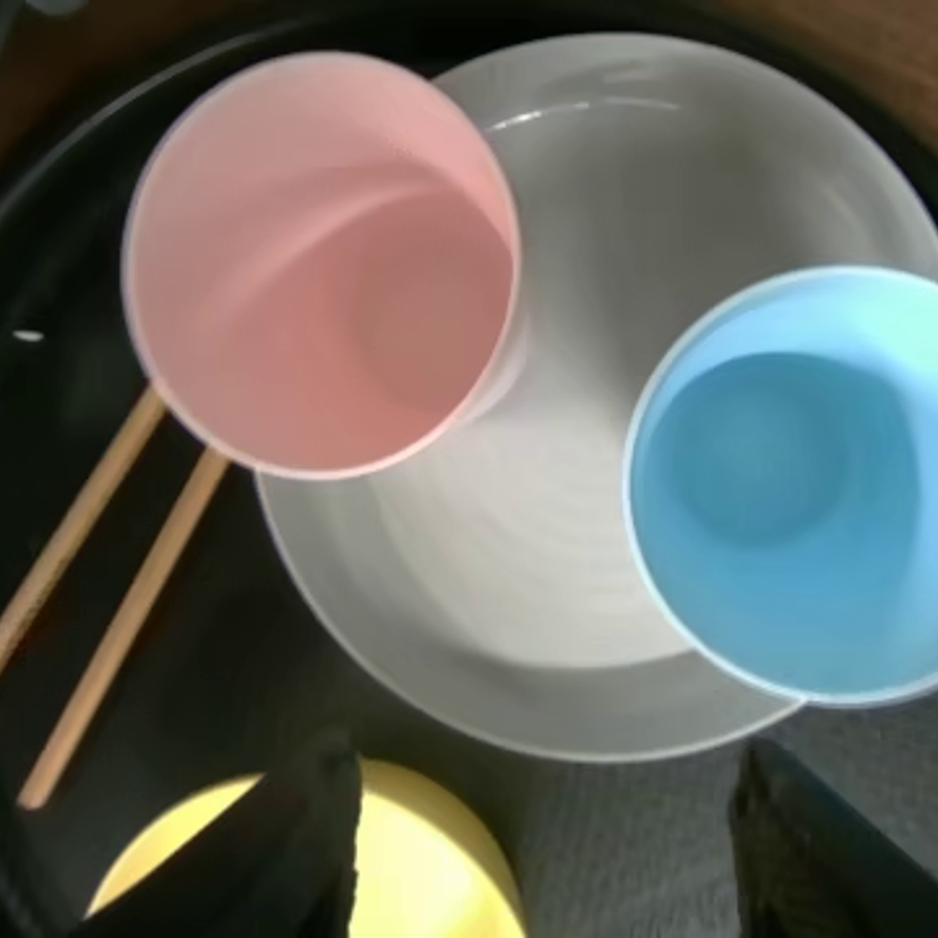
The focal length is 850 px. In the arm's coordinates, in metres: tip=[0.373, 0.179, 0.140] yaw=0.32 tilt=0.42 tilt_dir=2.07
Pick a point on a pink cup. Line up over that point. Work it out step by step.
Pink cup: pixel (324, 220)
Where the gripper would land: (581, 581)
Offset right in the image ≈ -0.060 m
Offset up in the image ≈ 0.092 m
Image right, in the arm's axes = (cos(yaw), sin(yaw)) = (cos(0.32), sin(0.32)) = (0.949, 0.315)
Image up, in the arm's axes = (-sin(yaw), cos(yaw)) = (-0.315, 0.949)
Move = offset right × image right + offset up × image up = -0.060 × (0.949, 0.315) + 0.092 × (-0.315, 0.949) = (-0.086, 0.068) m
New position = tip + move = (0.373, 0.179) + (-0.086, 0.068) = (0.287, 0.247) m
Distance to move = √((-0.086)² + 0.068²) = 0.110 m
Lined up before the move (within 0.02 m)? 0.110 ≥ 0.02, so no
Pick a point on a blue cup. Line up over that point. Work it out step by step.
Blue cup: pixel (850, 465)
Where the gripper would land: (581, 581)
Offset right in the image ≈ 0.071 m
Offset up in the image ≈ 0.033 m
Image right, in the arm's axes = (cos(yaw), sin(yaw)) = (cos(0.32), sin(0.32)) = (0.949, 0.315)
Image up, in the arm's axes = (-sin(yaw), cos(yaw)) = (-0.315, 0.949)
Move = offset right × image right + offset up × image up = 0.071 × (0.949, 0.315) + 0.033 × (-0.315, 0.949) = (0.057, 0.054) m
New position = tip + move = (0.373, 0.179) + (0.057, 0.054) = (0.430, 0.233) m
Distance to move = √(0.057² + 0.054²) = 0.079 m
Lined up before the move (within 0.02 m)? 0.079 ≥ 0.02, so no
